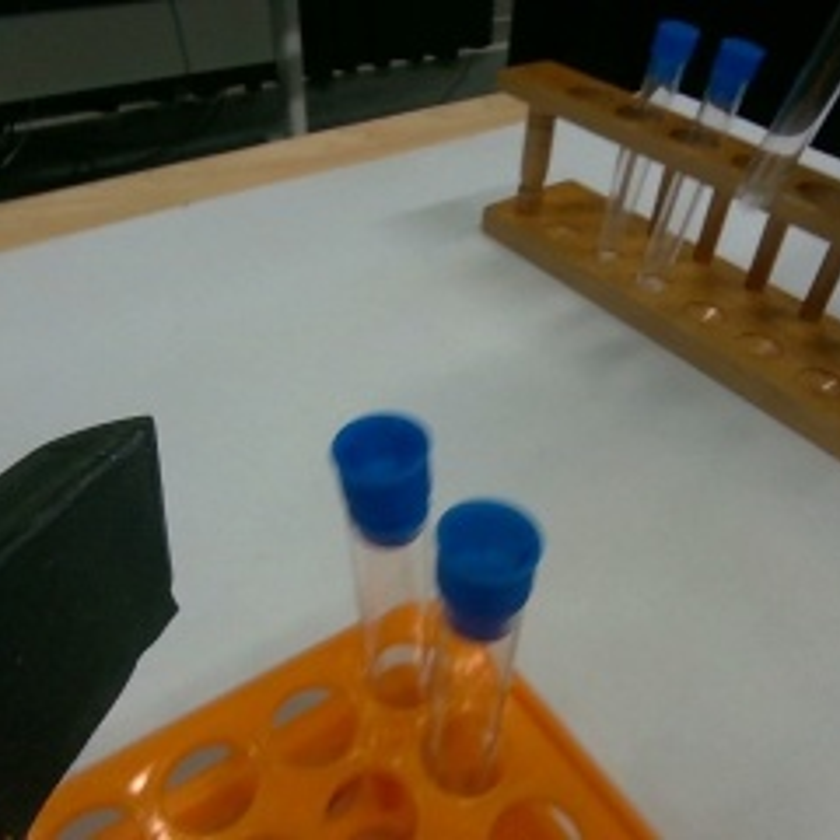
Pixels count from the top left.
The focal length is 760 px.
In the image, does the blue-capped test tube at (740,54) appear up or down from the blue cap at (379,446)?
up
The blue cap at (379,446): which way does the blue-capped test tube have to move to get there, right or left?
left
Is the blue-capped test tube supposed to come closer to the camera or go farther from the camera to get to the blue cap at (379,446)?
closer
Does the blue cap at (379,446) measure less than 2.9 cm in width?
yes
